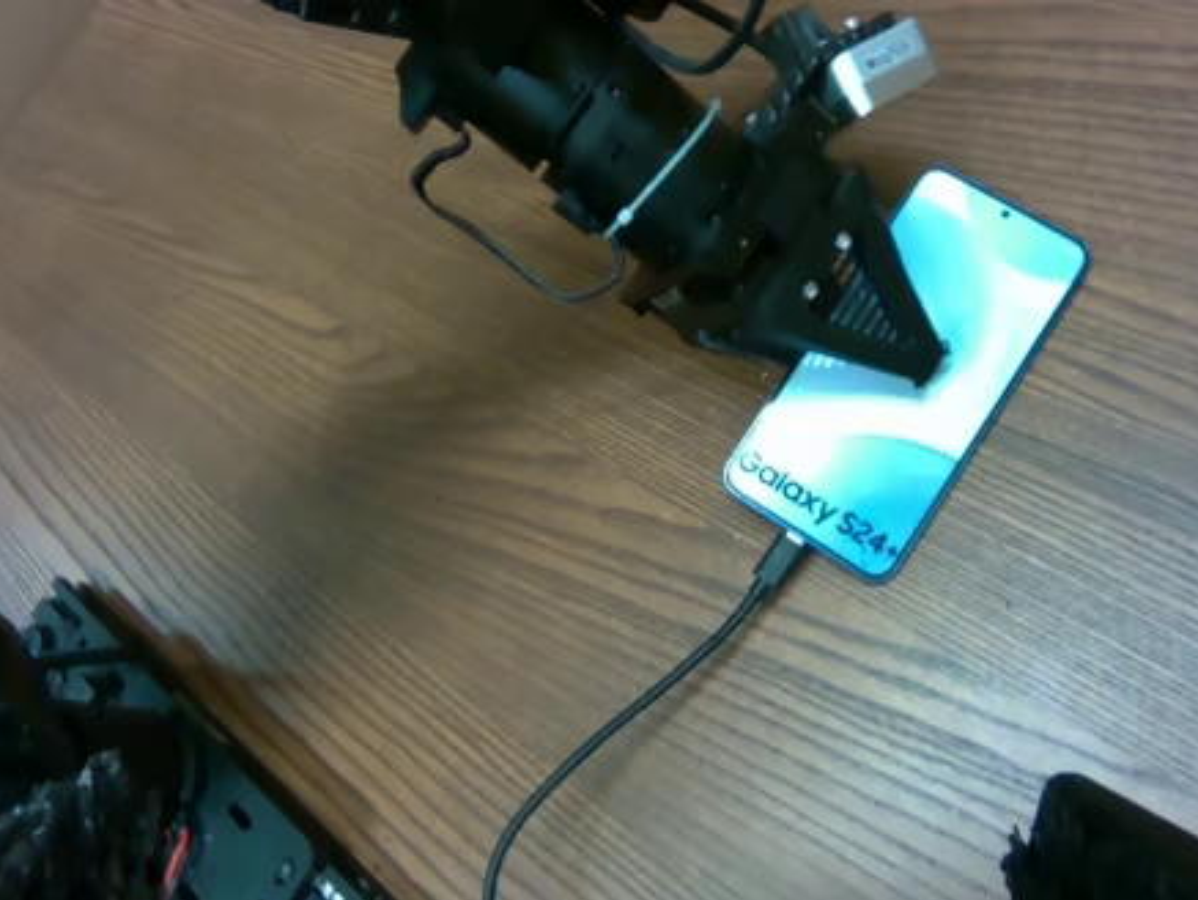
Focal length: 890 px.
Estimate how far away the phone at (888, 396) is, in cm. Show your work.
Physical span: about 16.0 cm
Edges: (803, 533), (1011, 203)
Apparent span = sqrt((1011 - 803)^2 + (533 - 203)^2) = 390 px
Distance = focal length * physical span / apparent span = 890 * 16.0 / 390 = 36.5 cm
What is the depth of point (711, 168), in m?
0.29
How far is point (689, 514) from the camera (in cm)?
38.2
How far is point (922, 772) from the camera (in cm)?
31.5
